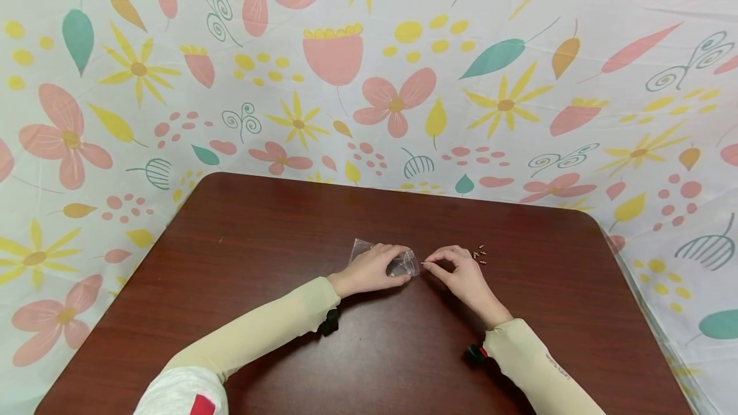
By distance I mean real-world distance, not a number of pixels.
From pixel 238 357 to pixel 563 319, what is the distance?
0.551 m

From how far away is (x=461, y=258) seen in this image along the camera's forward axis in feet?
1.568

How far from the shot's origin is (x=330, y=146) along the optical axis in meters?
0.582

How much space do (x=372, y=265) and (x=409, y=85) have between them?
0.341 meters

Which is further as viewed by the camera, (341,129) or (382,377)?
(341,129)

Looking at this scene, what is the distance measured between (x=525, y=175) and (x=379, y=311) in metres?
0.431

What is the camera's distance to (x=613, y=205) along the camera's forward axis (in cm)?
63.3

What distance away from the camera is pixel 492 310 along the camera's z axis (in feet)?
1.391

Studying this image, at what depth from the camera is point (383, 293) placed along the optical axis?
53.4cm

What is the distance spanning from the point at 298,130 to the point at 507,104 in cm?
37.7

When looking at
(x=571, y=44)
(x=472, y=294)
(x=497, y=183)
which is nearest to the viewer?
(x=571, y=44)

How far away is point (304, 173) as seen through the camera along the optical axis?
0.701 meters

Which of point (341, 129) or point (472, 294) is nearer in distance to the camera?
point (472, 294)

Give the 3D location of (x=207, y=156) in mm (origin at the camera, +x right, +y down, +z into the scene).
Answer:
(-381, -143, 687)

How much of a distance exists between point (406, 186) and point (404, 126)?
210mm

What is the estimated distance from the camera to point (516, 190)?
2.074ft

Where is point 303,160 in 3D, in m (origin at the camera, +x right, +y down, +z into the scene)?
(-0.130, -0.124, 0.644)

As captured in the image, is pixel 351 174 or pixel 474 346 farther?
pixel 351 174

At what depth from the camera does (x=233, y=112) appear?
563 millimetres

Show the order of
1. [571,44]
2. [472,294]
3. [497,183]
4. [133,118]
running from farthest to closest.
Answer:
[497,183] > [133,118] > [472,294] > [571,44]

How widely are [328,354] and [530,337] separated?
31.7 cm

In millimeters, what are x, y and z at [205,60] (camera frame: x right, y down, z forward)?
(-266, -285, 475)

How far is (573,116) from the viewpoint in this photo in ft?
1.381
